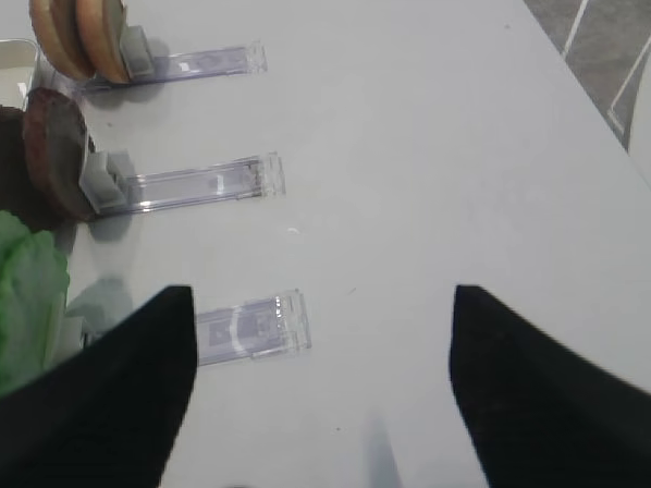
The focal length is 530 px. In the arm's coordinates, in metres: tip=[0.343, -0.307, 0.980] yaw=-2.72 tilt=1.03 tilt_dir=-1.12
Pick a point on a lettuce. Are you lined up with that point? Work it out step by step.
Lettuce: at (16, 304)
Going straight down, the gripper lands at: (341, 482)
Offset right in the image ≈ -0.133 m
Offset up in the image ≈ 0.051 m
Image right, in the arm's axes = (cos(yaw), sin(yaw)) = (cos(-2.72), sin(-2.72)) = (-0.912, -0.409)
Image up, in the arm's axes = (-sin(yaw), cos(yaw)) = (0.409, -0.912)
Move = offset right * image right + offset up * image up = -0.133 * (-0.912, -0.409) + 0.051 * (0.409, -0.912) = (0.142, 0.008) m
Target = tip + move = (0.343, -0.307) + (0.142, 0.008) = (0.485, -0.299) m
Distance to move = sqrt(0.142^2 + 0.008^2) = 0.142 m
Lined up (within 0.02 m)? 0.142 >= 0.02, so no
